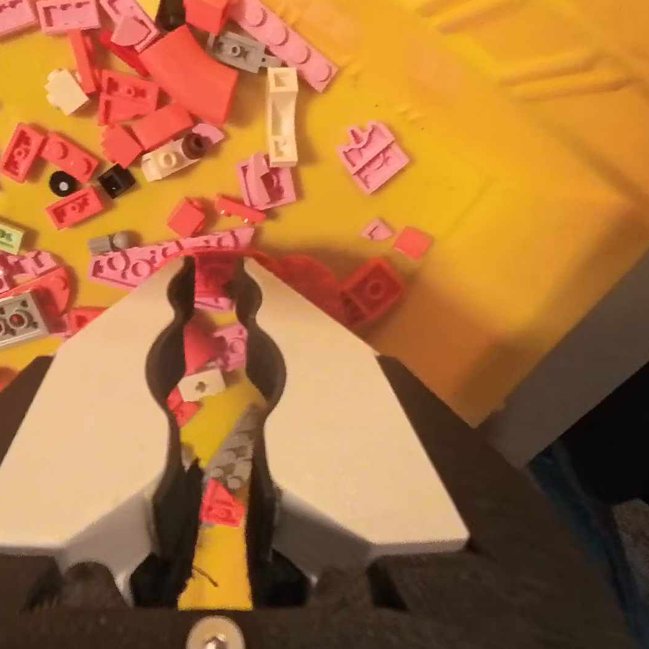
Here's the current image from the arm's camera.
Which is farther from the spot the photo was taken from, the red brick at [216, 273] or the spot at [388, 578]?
red brick at [216, 273]
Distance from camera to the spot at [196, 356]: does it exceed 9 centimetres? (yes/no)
yes
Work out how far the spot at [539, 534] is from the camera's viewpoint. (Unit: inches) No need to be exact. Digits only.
3
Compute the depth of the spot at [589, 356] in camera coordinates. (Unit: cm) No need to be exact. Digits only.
22
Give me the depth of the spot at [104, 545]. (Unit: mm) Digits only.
61
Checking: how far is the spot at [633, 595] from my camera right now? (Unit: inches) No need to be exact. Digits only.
54
